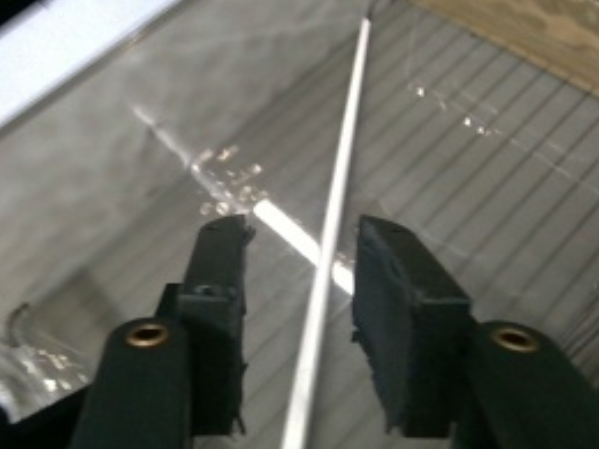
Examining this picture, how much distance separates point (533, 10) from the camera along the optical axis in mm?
229

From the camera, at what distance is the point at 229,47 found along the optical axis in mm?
190

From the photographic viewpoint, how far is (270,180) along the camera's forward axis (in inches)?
8.37

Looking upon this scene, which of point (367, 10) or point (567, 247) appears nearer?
point (567, 247)

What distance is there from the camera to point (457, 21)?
0.246 m

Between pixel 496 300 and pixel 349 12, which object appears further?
pixel 349 12

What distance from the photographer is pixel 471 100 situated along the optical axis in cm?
22.5

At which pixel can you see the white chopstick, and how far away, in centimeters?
[328,242], 19.8 centimeters

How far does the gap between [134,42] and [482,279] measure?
0.147m

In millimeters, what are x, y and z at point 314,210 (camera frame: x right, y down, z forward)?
(6, -6, 205)

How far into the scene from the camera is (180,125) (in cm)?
19.7

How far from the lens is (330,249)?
0.197 meters

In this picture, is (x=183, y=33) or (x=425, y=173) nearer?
(x=183, y=33)

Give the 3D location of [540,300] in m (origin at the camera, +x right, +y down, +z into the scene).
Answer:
(0.084, 0.027, 0.184)

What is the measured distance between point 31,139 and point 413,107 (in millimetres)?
156

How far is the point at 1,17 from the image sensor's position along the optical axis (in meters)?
0.324

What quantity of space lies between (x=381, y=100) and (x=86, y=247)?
143mm

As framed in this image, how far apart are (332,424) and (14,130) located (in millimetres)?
137
